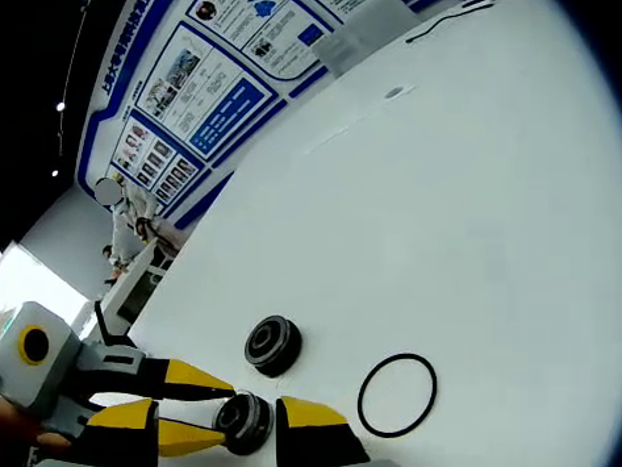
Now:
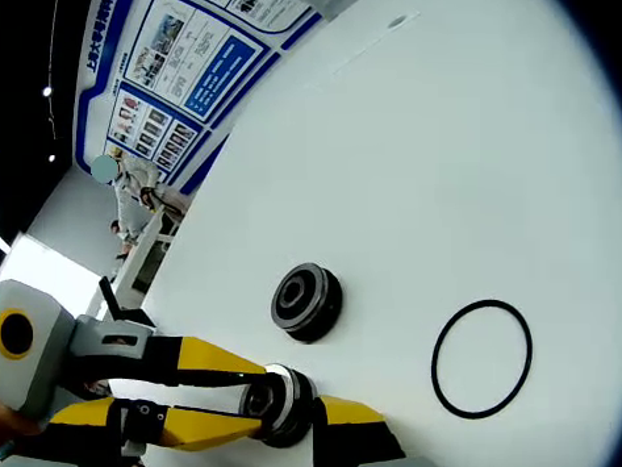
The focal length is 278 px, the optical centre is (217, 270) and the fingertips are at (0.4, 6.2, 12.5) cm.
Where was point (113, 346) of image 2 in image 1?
[113, 364]
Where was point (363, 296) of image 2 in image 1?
[317, 343]
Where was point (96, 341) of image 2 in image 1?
[99, 359]
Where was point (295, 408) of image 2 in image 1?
[254, 423]
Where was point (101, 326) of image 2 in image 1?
[103, 348]
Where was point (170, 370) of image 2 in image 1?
[158, 383]
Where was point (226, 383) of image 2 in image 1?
[203, 397]
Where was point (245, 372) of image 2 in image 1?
[217, 388]
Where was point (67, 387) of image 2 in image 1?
[69, 395]
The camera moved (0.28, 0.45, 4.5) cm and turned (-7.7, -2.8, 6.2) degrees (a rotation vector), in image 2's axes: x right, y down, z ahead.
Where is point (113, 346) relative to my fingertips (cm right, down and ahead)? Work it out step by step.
Same point in image 1: (113, 364)
Lens distortion: too large to triangulate
Estimated depth ≈ 15.6 cm
Right of the camera ≈ -6.3 cm
Down from the camera ≈ 4.6 cm
From the fingertips = (right, down, depth) - fingertips = (-6.3, 4.6, 15.6) - (0.4, 6.2, 12.5) = (-6.7, -1.6, 3.1) cm
Between the fingers? no
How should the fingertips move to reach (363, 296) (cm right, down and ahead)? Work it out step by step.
Same point in image 1: (317, 343)
Lens distortion: too large to triangulate
Estimated depth ≈ 13.0 cm
Right of the camera ≈ 7.6 cm
Down from the camera ≈ 1.4 cm
From the fingertips = (right, down, depth) - fingertips = (7.6, 1.4, 13.0) - (0.4, 6.2, 12.5) = (7.2, -4.8, 0.5) cm
Between the fingers? no
